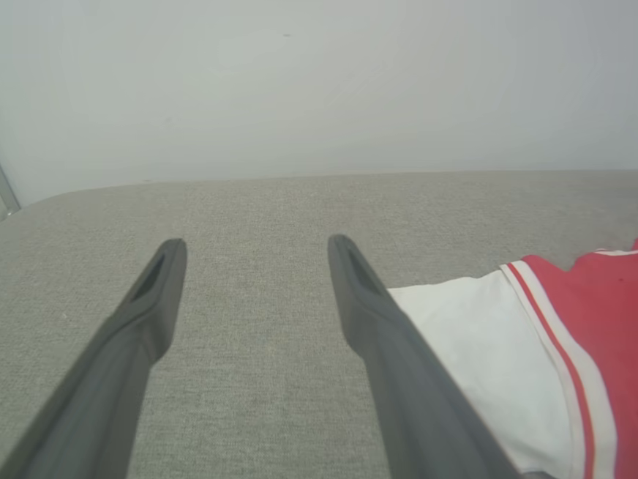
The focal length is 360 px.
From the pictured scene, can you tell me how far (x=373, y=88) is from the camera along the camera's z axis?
22.58 inches

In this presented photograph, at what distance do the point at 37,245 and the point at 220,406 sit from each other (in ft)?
0.912

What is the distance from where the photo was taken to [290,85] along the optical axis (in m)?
0.560

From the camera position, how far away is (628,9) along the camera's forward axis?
54.1cm

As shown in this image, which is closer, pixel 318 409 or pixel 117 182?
pixel 318 409

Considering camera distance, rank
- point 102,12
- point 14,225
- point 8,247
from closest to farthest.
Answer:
1. point 8,247
2. point 14,225
3. point 102,12

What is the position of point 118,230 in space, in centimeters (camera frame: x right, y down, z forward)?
(-20.6, -0.9, 34.7)

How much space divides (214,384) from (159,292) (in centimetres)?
15.1

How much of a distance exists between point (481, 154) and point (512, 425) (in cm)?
54.4

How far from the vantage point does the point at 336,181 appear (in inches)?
17.73

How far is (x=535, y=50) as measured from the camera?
563 mm

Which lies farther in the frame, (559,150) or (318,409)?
(559,150)

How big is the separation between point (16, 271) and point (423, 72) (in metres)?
0.592

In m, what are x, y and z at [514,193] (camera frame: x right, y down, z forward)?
(0.212, -0.051, 0.415)

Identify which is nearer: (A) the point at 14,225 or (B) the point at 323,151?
(A) the point at 14,225

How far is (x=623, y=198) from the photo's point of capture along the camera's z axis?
407 mm

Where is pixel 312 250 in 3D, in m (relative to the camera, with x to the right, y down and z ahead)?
(-0.006, 0.009, 0.315)

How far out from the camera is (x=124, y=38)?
500 mm

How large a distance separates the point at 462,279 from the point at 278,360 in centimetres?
15.1

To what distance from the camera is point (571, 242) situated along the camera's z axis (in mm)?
329

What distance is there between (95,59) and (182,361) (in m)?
0.534

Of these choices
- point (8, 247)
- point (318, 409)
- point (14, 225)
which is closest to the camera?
point (318, 409)

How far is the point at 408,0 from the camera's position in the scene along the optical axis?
51.1cm
